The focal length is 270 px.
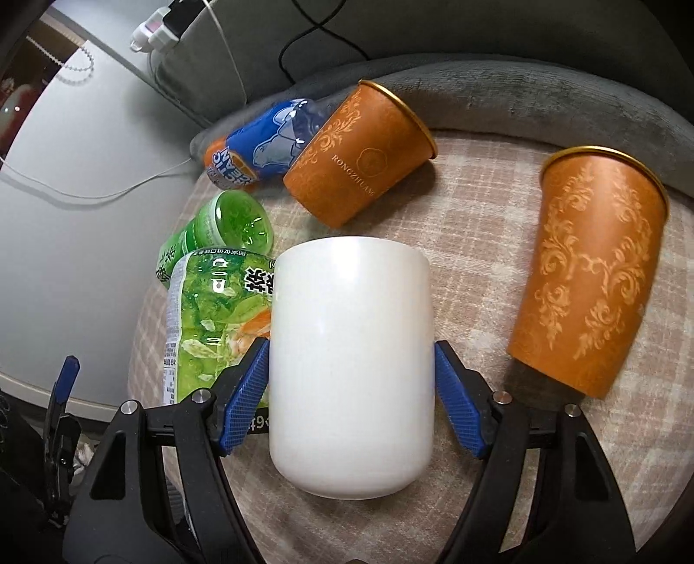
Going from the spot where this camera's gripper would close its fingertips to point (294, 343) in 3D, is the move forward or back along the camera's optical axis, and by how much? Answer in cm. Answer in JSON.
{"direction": "back", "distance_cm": 3.8}

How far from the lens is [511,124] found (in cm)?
13.7

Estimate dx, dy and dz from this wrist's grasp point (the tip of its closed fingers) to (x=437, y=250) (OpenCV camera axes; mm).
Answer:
(52, -51, 25)

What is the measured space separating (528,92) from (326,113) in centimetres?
16.7

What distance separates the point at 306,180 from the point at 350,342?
0.350 feet

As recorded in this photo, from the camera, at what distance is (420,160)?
15.3 centimetres

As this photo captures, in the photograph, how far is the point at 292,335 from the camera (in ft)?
0.306

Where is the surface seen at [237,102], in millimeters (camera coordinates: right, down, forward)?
(-162, -251, 306)

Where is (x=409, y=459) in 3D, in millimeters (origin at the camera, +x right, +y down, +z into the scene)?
(21, 64, 75)

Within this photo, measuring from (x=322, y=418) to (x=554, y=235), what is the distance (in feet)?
0.347

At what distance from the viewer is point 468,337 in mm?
128

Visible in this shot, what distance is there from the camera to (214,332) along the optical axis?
0.114 m

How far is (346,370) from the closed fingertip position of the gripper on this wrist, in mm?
46

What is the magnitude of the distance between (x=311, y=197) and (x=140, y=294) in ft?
1.505

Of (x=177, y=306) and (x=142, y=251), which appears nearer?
(x=177, y=306)

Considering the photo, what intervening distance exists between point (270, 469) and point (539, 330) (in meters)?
0.188

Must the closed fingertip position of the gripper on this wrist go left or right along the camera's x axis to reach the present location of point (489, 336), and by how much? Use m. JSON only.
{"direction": "right", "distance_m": 0.072}

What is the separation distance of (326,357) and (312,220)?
149 mm

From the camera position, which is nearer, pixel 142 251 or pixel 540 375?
pixel 540 375

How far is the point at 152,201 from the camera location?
1.267 ft

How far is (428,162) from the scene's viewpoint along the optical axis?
0.178 metres

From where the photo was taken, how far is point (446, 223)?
156 millimetres

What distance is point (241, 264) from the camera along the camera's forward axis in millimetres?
130

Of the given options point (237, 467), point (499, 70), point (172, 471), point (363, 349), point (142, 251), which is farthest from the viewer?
point (142, 251)

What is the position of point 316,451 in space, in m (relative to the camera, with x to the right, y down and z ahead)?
(-0.011, 0.059, 0.074)

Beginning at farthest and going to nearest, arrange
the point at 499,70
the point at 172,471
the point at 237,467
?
1. the point at 172,471
2. the point at 237,467
3. the point at 499,70

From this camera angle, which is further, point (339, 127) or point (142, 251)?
point (142, 251)
